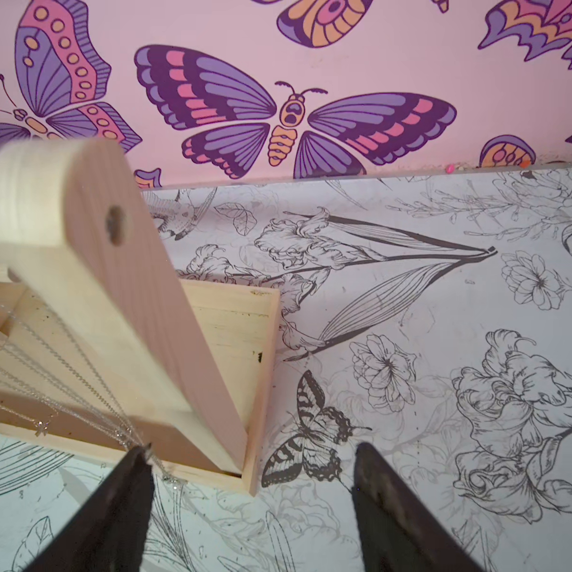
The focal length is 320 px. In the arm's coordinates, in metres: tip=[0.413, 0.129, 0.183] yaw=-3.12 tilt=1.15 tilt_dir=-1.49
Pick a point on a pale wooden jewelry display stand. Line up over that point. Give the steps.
Pale wooden jewelry display stand: at (43, 215)
Going straight down, the gripper lands at: (280, 521)
Error right in the image ~ -0.028 m
Error up in the image ~ 0.022 m
Image right, in the arm's axes = (cos(yaw), sin(yaw)) = (cos(-3.12), sin(-3.12)) = (-1.000, -0.022)
Image up, in the arm's axes = (-sin(yaw), cos(yaw)) = (0.022, -1.000)
Move = error right * image right + error up * image up = -0.028 * (-1.000, -0.022) + 0.022 * (0.022, -1.000) = (0.028, -0.021) m
New position = tip + move = (0.413, 0.129) + (0.028, -0.021) = (0.441, 0.108) m
Distance to move = sqrt(0.028**2 + (-0.021)**2) = 0.035 m
Lined up before moving (within 0.02 m)? 0.035 >= 0.02, so no
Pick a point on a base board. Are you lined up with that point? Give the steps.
Base board: at (236, 312)
Going straight down, the gripper lands at: (280, 521)
Error right in the image ~ -0.036 m
Error up in the image ~ 0.161 m
Image right, in the arm's axes = (cos(yaw), sin(yaw)) = (cos(-3.12), sin(-3.12)) = (-1.000, -0.022)
Image up, in the arm's axes = (-sin(yaw), cos(yaw)) = (0.022, -1.000)
Move = error right * image right + error up * image up = -0.036 * (-1.000, -0.022) + 0.161 * (0.022, -1.000) = (0.040, -0.160) m
New position = tip + move = (0.413, 0.129) + (0.040, -0.160) = (0.453, -0.031) m
Distance to move = sqrt(0.040**2 + (-0.160)**2) = 0.165 m
Lined up (within 0.02 m)? 0.165 >= 0.02, so no
